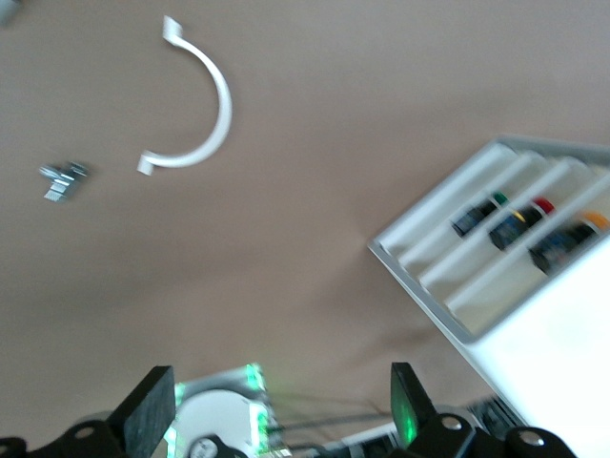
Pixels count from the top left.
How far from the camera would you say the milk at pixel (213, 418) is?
The camera can't see the milk from here.
